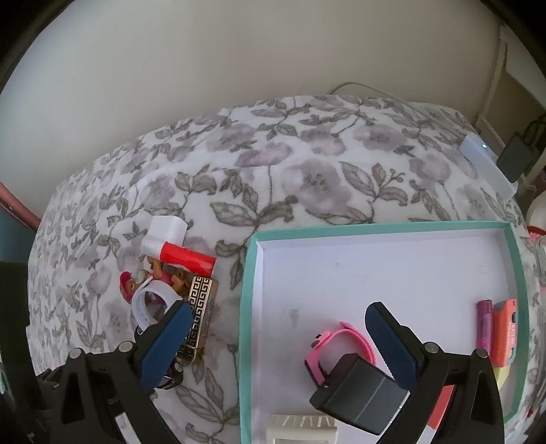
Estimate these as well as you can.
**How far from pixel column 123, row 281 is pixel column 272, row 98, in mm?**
~385 mm

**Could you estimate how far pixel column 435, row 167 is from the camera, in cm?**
~20.3 cm

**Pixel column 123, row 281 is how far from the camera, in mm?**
~171 mm

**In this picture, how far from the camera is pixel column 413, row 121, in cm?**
~24.5 cm

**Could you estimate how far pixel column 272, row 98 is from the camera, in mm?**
~335 mm

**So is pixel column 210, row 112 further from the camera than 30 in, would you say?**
no

